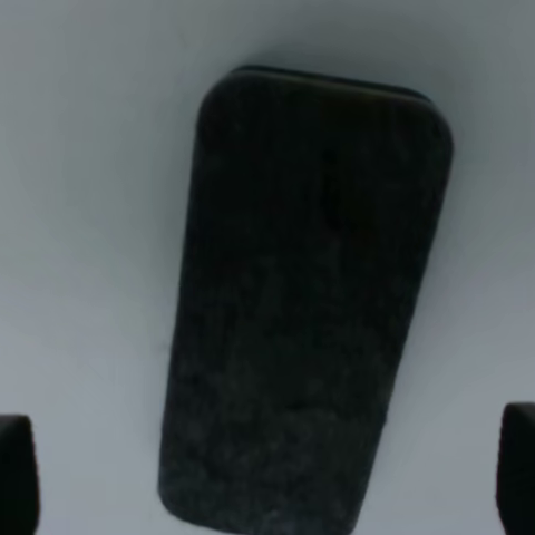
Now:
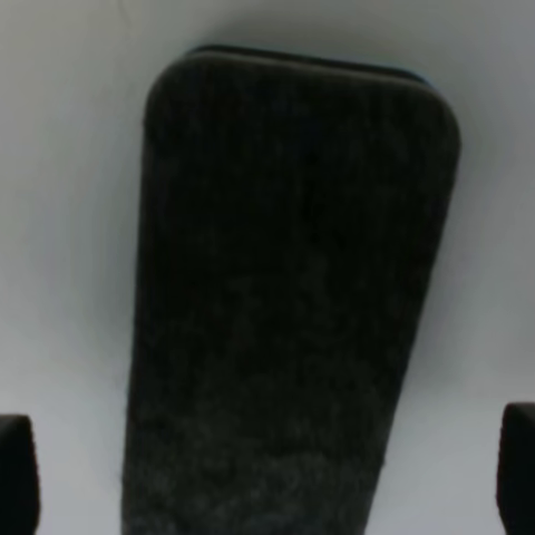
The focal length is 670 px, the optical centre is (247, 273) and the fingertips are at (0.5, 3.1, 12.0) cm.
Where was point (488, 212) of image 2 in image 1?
[482, 203]
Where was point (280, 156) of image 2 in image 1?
[304, 155]
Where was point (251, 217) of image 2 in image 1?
[279, 204]
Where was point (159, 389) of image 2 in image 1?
[198, 348]
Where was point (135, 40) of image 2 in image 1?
[191, 58]
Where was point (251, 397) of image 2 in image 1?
[274, 357]
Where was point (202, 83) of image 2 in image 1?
[244, 95]
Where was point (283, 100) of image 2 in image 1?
[309, 110]
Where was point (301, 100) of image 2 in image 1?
[324, 110]
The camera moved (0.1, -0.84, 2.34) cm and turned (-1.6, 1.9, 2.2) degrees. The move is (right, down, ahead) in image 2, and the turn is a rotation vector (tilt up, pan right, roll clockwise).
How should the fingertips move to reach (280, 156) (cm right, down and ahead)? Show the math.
Match in image 1: (304, 155)
Lens distortion: small
With the camera's turn undone = (304, 155) rotated by (1.6, -1.9, -2.2) degrees = (277, 134)
Disparity in y = 134 − 156 = -22 px
Pixels from centre = 134 − 273 = -139 px
Depth = (focal length × move down − pixels from centre × move ahead) / disparity = (670 × (-0.84) − (-139) × 2.34) / (-22) = (-562.8 − (-325.26)) / (-22) = -237.54 / (-22) = 10.8 cm
Right of the camera = (x − centre x) × depth / focal length = (280 − 247) × 10.8 / 670 = 0.5 cm
Down from the camera = (y − centre y) × depth / focal length = (156 − 273) × 10.8 / 670 = -1.9 cm
Offset = (right, down, depth) − fingertips = (0.5, -1.9, 10.8) − (0.5, 3.1, 12.0) = (0.0, -5.0, -1.2) cm
Between the fingers? no
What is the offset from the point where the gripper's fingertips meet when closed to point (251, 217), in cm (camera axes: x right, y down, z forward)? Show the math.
Match in image 1: (279, 204)
Lens distortion: small
With the camera's turn undone = (279, 204) rotated by (1.6, -1.9, -2.2) degrees = (254, 184)
Disparity in y = 184 − 217 = -33 px
Pixels from centre = 184 − 273 = -89 px
Depth = (focal length × move down − pixels from centre × move ahead) / disparity = (670 × (-0.84) − (-89) × 2.34) / (-33) = (-562.8 − (-208.26)) / (-33) = -354.54 / (-33) = 10.7 cm
Right of the camera = (x − centre x) × depth / focal length = (251 − 247) × 10.7 / 670 = 0.1 cm
Down from the camera = (y − centre y) × depth / focal length = (217 − 273) × 10.7 / 670 = -0.9 cm
Offset = (right, down, depth) − fingertips = (0.1, -0.9, 10.7) − (0.5, 3.1, 12.0) = (-0.4, -4.0, -1.3) cm
Between the fingers? no
